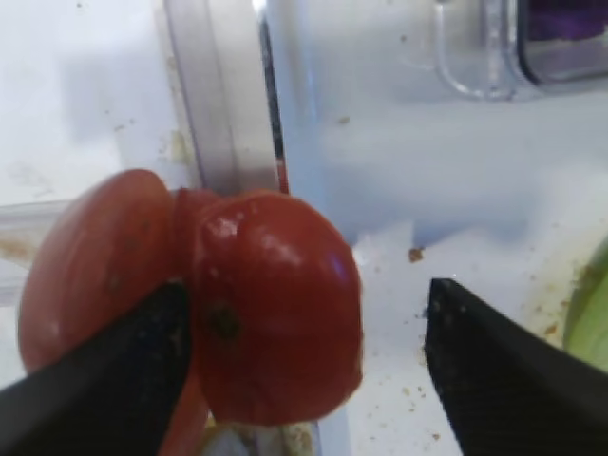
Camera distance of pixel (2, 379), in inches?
about 7.6in
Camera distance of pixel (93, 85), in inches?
about 5.8in
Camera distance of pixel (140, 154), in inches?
about 6.1in
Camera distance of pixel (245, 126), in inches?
about 5.8in
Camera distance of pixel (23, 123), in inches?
about 6.0in
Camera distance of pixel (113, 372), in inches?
about 3.1in
